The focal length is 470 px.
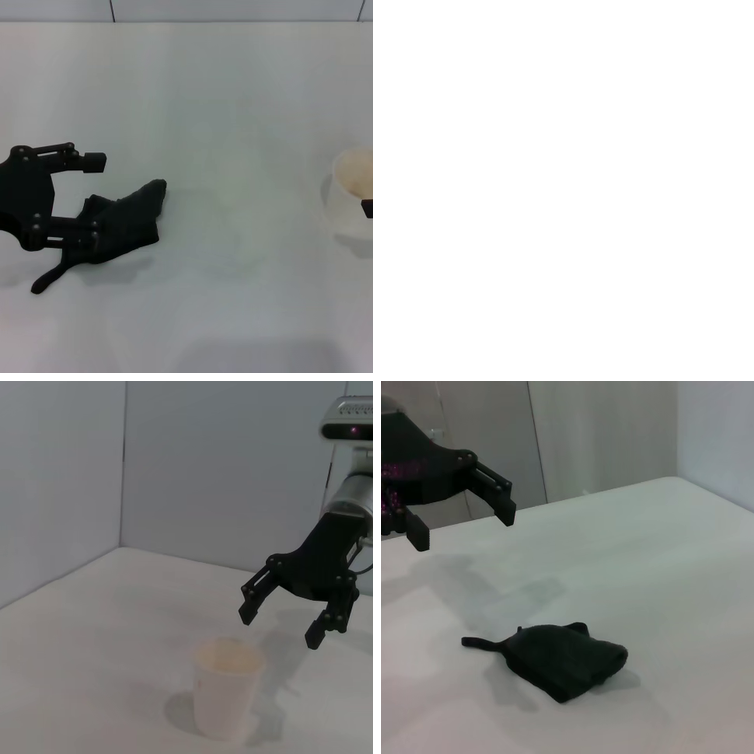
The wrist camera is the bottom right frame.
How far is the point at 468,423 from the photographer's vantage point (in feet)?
6.462

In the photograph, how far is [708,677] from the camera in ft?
1.377

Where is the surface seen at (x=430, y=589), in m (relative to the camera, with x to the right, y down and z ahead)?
(-0.176, 0.029, 0.621)

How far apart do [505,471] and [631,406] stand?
97.7 cm

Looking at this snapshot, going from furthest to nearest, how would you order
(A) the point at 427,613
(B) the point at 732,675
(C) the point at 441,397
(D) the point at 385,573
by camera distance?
(C) the point at 441,397, (D) the point at 385,573, (A) the point at 427,613, (B) the point at 732,675

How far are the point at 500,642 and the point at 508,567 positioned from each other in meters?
0.184

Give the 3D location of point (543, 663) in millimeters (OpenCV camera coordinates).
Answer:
(-21, 88, 431)

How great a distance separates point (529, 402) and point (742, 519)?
156.2cm

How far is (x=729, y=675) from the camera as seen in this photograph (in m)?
0.420

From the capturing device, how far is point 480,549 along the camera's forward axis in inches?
27.94

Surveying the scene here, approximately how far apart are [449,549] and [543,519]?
156mm

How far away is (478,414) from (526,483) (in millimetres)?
368

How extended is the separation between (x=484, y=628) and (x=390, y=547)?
29.8cm

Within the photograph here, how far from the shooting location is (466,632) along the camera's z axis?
527 millimetres

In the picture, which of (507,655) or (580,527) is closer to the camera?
(507,655)

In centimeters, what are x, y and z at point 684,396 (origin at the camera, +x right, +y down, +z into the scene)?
(20.6, -30.2, 82.6)

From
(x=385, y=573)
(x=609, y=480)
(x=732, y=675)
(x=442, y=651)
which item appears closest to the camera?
(x=732, y=675)

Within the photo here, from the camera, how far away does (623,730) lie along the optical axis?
1.240 ft

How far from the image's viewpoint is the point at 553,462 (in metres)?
2.019

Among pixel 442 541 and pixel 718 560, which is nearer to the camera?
pixel 718 560

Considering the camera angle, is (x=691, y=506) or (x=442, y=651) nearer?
(x=442, y=651)

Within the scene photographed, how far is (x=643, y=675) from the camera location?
43.1cm

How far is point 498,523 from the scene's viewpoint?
78.1 centimetres
